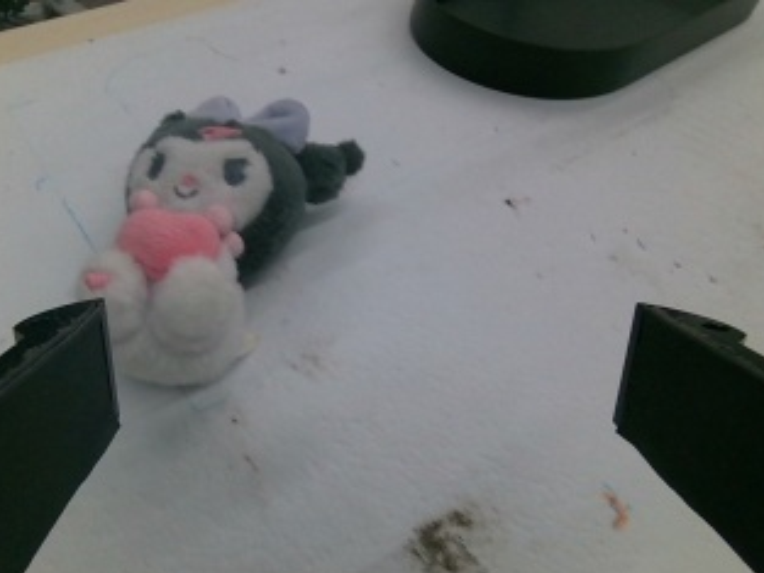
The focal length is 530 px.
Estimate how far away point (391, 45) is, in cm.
33.7
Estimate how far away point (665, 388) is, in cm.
8.4
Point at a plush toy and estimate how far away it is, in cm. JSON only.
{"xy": [230, 162], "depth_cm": 18.1}
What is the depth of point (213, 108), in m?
0.211
